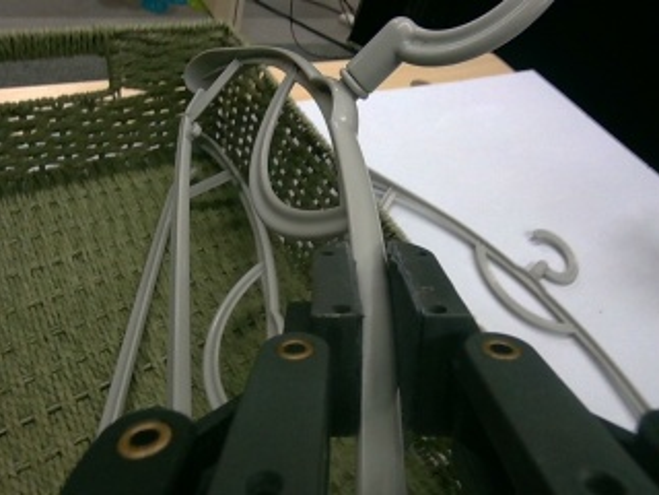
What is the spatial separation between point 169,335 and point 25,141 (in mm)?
193

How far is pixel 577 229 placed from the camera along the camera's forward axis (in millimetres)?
520

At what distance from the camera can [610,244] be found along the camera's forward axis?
0.52 metres

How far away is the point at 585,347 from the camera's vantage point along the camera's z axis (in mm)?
409

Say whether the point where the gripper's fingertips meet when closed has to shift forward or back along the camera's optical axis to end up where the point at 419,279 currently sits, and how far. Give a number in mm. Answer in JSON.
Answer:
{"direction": "back", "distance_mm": 24}

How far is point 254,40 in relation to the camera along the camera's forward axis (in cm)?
180.1

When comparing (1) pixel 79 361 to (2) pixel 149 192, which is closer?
(1) pixel 79 361

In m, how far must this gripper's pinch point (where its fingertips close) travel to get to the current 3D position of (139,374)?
0.22

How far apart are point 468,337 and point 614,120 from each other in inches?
47.00

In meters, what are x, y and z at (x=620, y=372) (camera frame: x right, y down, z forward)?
(0.260, 0.111, 0.392)

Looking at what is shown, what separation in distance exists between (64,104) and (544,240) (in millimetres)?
466

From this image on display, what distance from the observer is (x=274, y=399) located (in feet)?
0.20

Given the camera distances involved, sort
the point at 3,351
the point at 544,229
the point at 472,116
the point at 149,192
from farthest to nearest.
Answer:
the point at 472,116
the point at 544,229
the point at 149,192
the point at 3,351

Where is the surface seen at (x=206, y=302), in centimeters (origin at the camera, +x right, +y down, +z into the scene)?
(-8.7, 3.9, 31.8)

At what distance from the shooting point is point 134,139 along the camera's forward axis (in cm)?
36.7

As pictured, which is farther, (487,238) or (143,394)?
(487,238)

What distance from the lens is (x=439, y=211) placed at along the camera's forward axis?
44.9 centimetres

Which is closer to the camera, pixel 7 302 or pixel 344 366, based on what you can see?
pixel 344 366

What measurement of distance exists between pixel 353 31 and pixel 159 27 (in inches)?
63.60

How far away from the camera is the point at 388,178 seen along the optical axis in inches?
17.59

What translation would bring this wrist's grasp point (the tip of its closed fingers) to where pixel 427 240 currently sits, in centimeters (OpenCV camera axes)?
(8.4, -1.4, 31.9)

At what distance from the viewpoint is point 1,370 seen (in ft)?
0.84

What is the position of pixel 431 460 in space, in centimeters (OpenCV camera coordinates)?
(6.6, 13.8, 28.7)

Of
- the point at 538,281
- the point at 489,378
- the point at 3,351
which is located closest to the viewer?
the point at 489,378

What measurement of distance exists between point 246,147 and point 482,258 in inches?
9.70

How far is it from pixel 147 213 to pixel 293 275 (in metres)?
0.12

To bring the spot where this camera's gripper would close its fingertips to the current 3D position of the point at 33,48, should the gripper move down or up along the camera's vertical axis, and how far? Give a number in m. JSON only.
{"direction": "up", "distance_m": 0.130}
